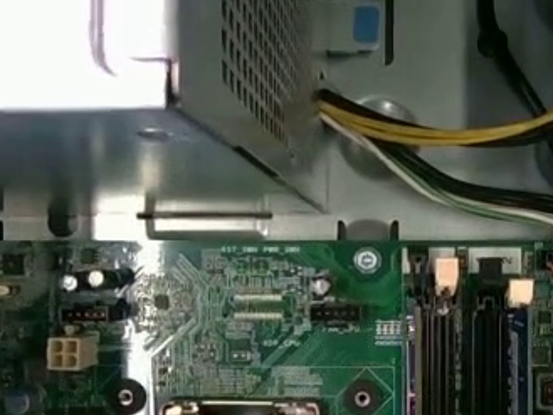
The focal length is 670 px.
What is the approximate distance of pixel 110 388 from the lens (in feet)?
0.71

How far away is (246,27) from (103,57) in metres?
0.04

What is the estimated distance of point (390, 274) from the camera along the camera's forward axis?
0.20 meters

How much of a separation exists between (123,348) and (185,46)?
0.16 meters

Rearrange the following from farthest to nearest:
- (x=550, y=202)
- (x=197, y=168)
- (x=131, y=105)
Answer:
(x=550, y=202)
(x=197, y=168)
(x=131, y=105)

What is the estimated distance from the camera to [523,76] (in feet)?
0.69

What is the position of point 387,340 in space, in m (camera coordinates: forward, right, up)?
(0.202, 0.034, -0.041)

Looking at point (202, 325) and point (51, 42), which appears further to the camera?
point (202, 325)

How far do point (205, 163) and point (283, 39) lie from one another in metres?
0.04

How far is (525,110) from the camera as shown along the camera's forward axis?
0.687 feet

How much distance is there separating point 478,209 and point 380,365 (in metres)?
0.06

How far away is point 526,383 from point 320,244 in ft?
0.25

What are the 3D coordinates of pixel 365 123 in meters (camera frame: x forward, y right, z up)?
(0.192, 0.026, 0.024)

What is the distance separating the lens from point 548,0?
0.694ft

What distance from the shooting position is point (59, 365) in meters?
0.21

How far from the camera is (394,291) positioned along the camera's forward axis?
0.667ft

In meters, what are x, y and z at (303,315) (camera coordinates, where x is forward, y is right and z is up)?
(0.208, 0.009, -0.034)

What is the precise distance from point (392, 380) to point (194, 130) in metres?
0.14

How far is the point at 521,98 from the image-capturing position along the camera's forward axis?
210 mm

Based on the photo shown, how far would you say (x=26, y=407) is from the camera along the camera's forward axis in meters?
0.21

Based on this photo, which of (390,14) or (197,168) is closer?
(197,168)

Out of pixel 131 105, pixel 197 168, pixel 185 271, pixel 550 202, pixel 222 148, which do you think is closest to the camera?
pixel 131 105
